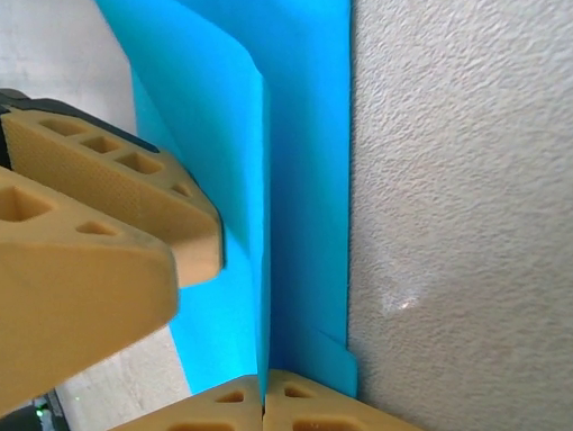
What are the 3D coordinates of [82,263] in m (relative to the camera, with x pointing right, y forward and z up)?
(-0.032, 0.068, -0.008)

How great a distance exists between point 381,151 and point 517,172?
2.0 centimetres

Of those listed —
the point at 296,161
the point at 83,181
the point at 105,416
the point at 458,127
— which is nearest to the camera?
the point at 458,127

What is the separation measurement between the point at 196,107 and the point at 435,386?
77mm

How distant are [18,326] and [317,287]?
50 mm

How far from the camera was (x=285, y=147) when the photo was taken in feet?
0.270

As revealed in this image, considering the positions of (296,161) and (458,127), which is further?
(296,161)

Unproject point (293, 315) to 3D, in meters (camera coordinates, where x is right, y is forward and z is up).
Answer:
(0.001, 0.088, -0.020)

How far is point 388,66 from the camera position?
2.59 inches

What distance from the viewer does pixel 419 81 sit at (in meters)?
0.062

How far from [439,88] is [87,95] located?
170mm

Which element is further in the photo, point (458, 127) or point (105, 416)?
point (105, 416)

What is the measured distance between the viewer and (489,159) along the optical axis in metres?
0.056

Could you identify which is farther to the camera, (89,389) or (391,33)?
(89,389)

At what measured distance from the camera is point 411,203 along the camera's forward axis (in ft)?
0.216

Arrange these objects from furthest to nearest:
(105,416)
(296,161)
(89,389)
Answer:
(89,389)
(105,416)
(296,161)

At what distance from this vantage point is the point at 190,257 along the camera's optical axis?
0.330 feet

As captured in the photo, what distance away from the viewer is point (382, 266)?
0.235 ft

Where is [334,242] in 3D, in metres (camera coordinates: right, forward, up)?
(0.008, 0.078, -0.005)

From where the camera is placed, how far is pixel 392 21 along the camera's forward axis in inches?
2.53

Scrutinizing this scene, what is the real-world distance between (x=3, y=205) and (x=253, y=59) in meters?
0.052

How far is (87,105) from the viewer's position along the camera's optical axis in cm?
19.0

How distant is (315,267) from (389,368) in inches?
0.85
